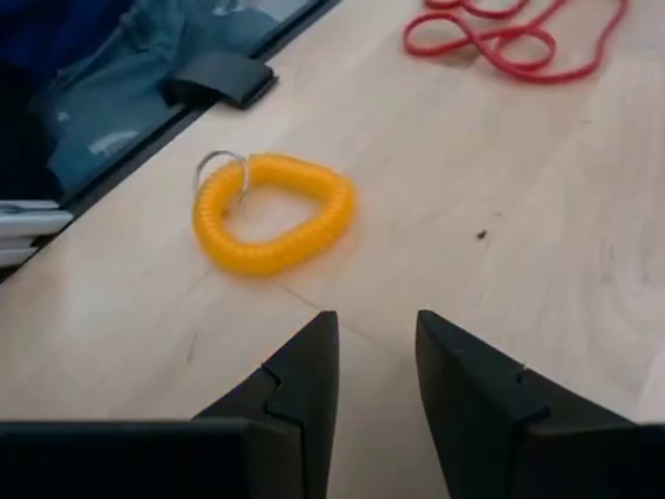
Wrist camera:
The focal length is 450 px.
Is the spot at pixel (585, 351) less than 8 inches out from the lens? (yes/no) yes
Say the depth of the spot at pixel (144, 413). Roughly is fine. Close to 5 inches.
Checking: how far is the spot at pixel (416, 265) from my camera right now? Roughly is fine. It's roughly 6 inches from the lens.
